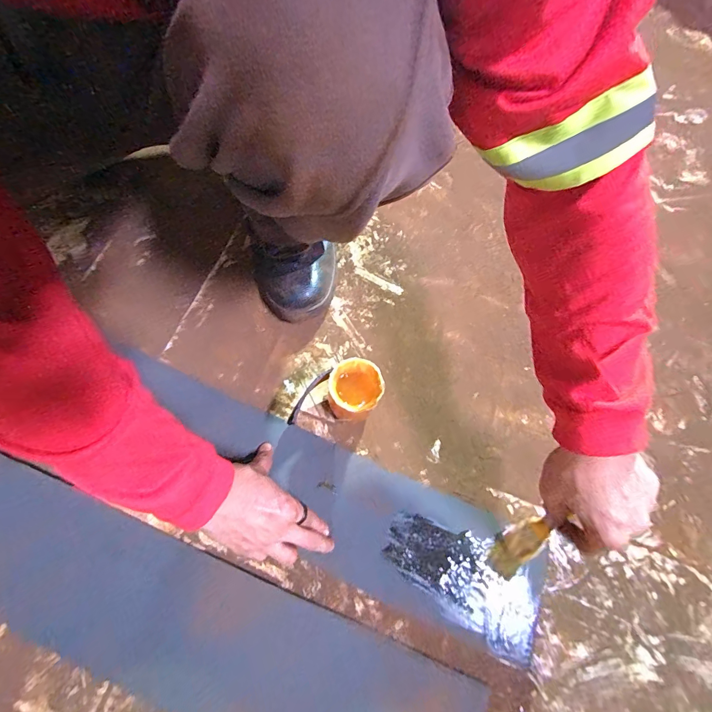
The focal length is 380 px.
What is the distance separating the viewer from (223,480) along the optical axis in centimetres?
32.7

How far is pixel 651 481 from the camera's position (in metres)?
0.331

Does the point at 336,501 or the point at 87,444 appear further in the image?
the point at 336,501

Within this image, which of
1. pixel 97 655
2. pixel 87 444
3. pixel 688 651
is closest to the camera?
pixel 87 444

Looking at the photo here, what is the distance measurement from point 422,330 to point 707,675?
0.473 meters

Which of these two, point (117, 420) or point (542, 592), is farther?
point (542, 592)

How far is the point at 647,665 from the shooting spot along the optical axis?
0.430 meters

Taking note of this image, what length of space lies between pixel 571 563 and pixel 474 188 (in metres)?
0.544

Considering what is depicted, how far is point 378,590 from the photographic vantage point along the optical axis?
42.9 centimetres

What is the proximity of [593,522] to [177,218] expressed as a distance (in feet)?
2.068

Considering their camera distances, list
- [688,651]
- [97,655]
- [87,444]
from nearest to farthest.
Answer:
[87,444] < [97,655] < [688,651]

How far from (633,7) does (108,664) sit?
661 millimetres

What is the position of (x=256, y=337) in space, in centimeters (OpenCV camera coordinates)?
(-13.8, -2.8, 50.8)

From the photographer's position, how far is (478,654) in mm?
419

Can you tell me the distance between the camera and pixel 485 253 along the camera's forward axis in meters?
0.597

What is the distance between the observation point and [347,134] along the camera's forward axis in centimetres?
15.9

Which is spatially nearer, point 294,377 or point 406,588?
point 406,588

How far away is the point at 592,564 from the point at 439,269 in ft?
1.350

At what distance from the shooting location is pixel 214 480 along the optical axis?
0.317 m

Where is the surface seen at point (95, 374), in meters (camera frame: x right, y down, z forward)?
(-0.174, 0.012, 0.246)

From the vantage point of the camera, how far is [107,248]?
20.65 inches

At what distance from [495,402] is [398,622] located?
27.6 centimetres

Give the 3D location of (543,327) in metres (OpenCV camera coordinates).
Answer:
(0.160, -0.026, 0.329)
